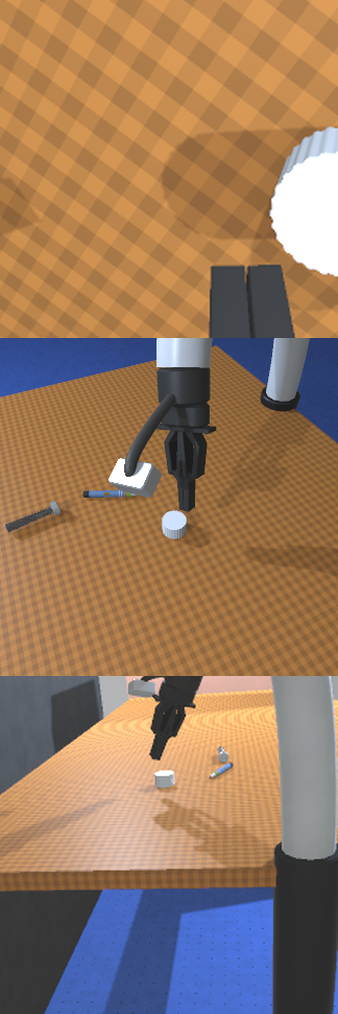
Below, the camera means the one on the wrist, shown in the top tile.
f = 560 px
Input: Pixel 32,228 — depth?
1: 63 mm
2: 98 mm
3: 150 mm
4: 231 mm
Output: 4
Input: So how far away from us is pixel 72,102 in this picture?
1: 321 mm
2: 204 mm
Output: 2
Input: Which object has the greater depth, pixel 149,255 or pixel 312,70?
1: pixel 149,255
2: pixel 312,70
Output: 1
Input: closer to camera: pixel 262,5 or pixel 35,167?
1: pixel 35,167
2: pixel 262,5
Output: 2
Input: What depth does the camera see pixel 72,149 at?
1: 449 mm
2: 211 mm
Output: 2
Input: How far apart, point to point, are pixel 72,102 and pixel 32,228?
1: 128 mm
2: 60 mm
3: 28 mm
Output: 2
